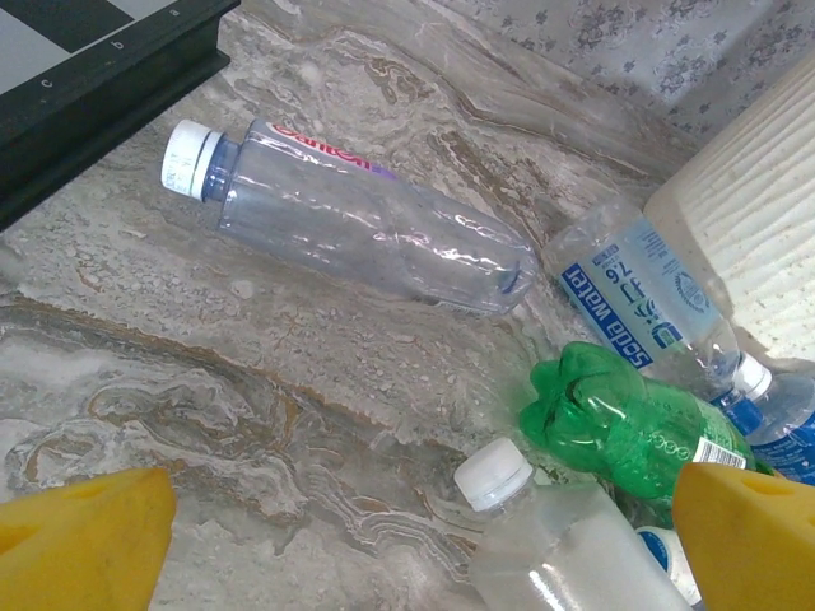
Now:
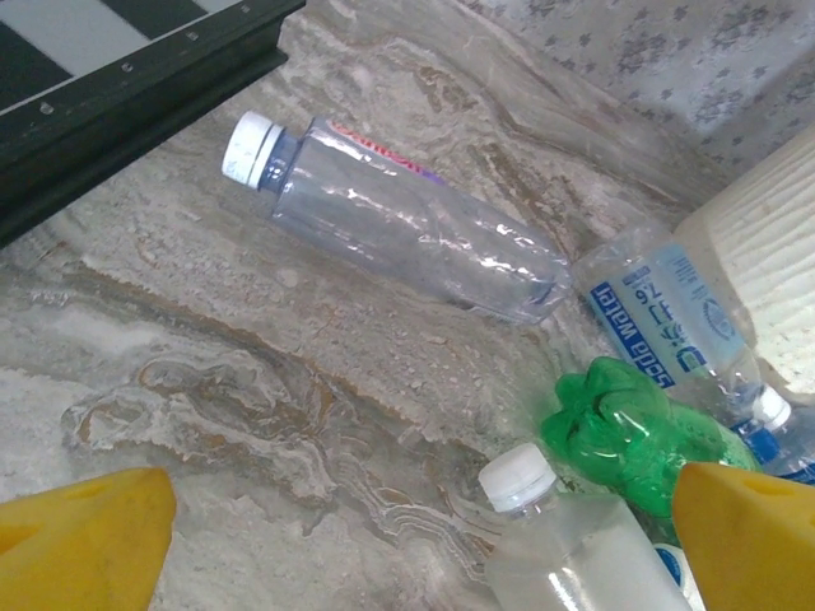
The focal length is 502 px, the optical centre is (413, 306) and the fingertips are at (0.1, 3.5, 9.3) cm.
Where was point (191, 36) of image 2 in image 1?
[117, 45]
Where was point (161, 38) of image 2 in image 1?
[82, 50]
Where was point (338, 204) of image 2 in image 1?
[286, 208]
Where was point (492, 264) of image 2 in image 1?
[453, 256]
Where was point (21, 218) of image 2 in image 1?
out of view
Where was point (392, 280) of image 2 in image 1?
[354, 282]
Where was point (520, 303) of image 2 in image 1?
[487, 294]
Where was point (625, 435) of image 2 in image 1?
[602, 421]
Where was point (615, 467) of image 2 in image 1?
[595, 453]
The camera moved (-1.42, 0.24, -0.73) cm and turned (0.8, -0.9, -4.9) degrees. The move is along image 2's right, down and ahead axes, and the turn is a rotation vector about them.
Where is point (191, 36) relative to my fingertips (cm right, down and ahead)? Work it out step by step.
Match in image 1: (117, 45)
Lens distortion: small
Corrected for the turn = (117, 45) rotated by (-0.8, 0.9, 4.9) degrees = (152, 33)
Disparity in x = 152 - 191 = -39 px
Pixels from centre = 152 - 413 = -261 px
Depth = (focal length * move right - pixels from centre * move ahead) / disparity = (502 * (-1.42) - (-261) * (-0.73)) / (-39) = (-712.84 - 190.53) / (-39) = -903.37 / (-39) = 23.2 cm
Right of the camera ≈ -10.4 cm
Down from the camera ≈ -12.7 cm
Offset = (right, down, depth) - fingertips = (-10.4, -12.7, 23.2) - (0.1, 3.5, 9.3) = (-10.5, -16.2, 13.9) cm
Between the fingers? no
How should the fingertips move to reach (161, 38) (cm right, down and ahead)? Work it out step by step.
Match in image 1: (82, 50)
Lens distortion: small
Corrected for the turn = (82, 50) rotated by (-0.8, 0.9, 4.9) degrees = (118, 35)
Disparity in x = 118 - 161 = -43 px
Pixels from centre = 118 - 413 = -295 px
Depth = (focal length * move right - pixels from centre * move ahead) / disparity = (502 * (-1.42) - (-295) * (-0.73)) / (-43) = (-712.84 - 215.35) / (-43) = -928.19 / (-43) = 21.6 cm
Right of the camera ≈ -11.0 cm
Down from the camera ≈ -11.7 cm
Offset = (right, down, depth) - fingertips = (-11.0, -11.7, 21.6) - (0.1, 3.5, 9.3) = (-11.1, -15.2, 12.3) cm
Between the fingers? no
